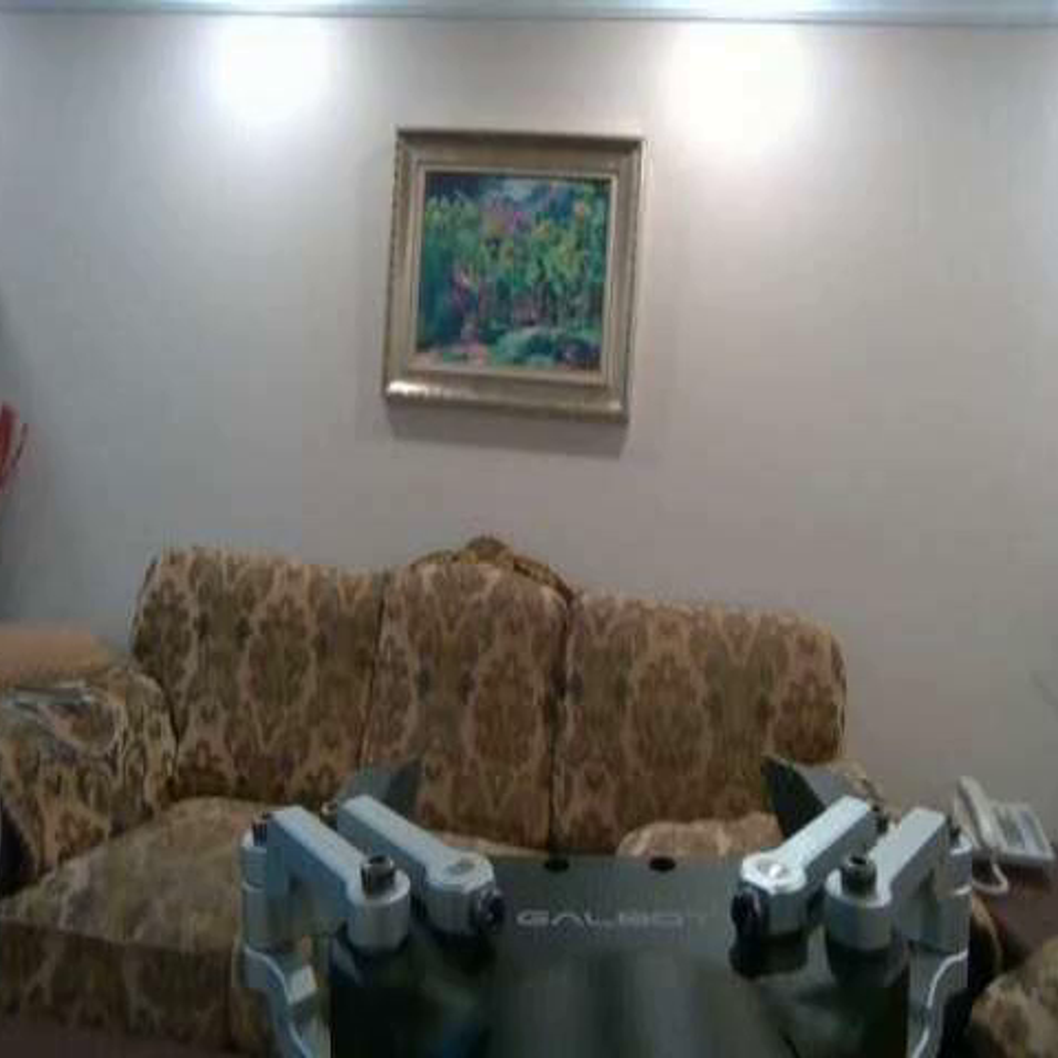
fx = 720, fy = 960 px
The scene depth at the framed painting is 2.24 meters.
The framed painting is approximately 0.77 meters in width.
